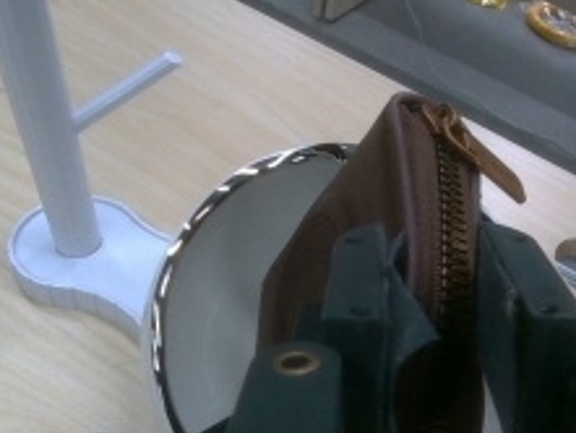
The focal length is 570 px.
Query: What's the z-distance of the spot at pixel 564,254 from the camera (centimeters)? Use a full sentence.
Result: The spot at pixel 564,254 appears at a camera distance of 34.6 cm.
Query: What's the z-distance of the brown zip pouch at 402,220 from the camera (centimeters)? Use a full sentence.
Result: The brown zip pouch at 402,220 has a depth from the camera of 10.8 cm.
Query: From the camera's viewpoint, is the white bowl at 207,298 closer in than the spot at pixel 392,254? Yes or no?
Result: No.
